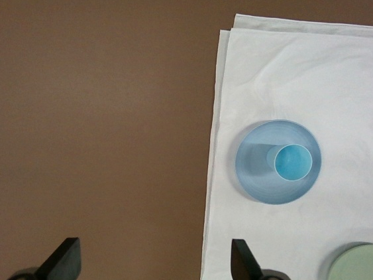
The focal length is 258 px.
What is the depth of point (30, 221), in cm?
65.4
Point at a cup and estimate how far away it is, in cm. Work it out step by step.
Location: (292, 162)
Endpoints: (268, 164), (312, 160)
Span in pixels = √((312 − 268)² + (164 − 160)²) = 44 px
True span ≈ 9.3 cm
Distance from the camera = focal length × true span ÷ span in pixels = 258 × 9.3 ÷ 44 = 54.5 cm
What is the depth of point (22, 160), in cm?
63.4
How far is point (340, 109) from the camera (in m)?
0.584
